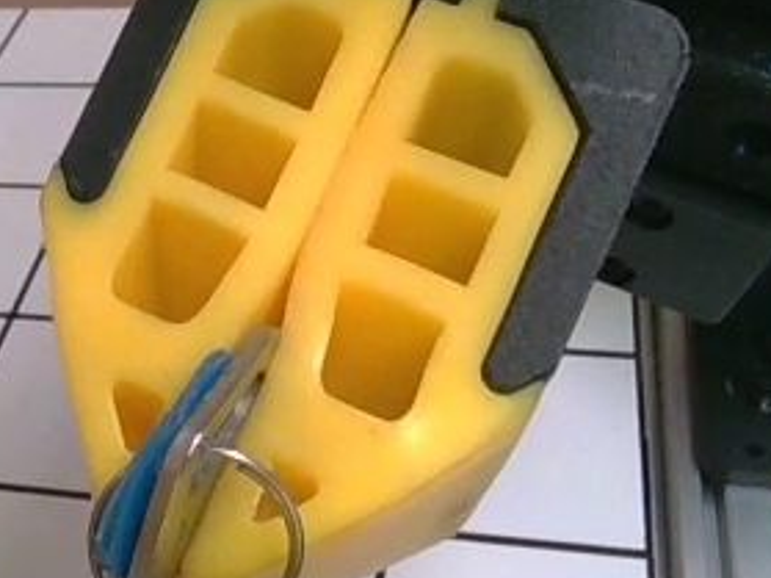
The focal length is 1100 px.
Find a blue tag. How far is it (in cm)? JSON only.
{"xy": [120, 526], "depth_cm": 9.7}
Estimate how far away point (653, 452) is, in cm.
44.4
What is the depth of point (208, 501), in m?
0.100
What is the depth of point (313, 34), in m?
0.112
